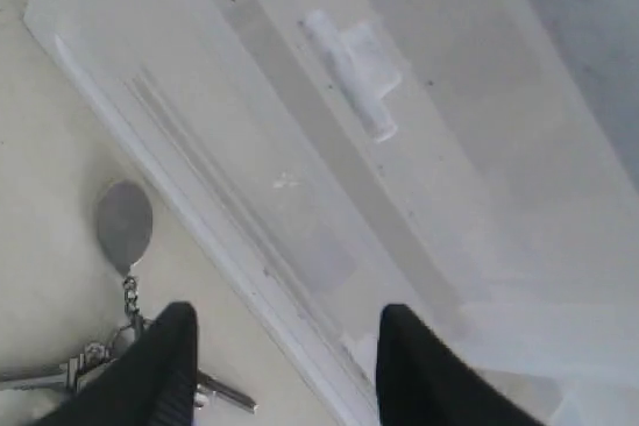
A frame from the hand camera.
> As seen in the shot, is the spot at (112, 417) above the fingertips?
No.
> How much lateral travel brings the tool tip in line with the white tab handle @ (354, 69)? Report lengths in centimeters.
Right by 1.2 centimeters.
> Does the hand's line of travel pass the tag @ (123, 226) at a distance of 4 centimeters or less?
No.
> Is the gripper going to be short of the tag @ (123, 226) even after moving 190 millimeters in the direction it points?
No.
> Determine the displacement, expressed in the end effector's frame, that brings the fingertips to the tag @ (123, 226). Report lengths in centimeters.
Left by 7.8 centimeters, then down by 3.5 centimeters, then forward by 14.1 centimeters.
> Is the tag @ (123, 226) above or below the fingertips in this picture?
Above.
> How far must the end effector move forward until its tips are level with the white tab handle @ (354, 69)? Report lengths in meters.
0.014 meters.
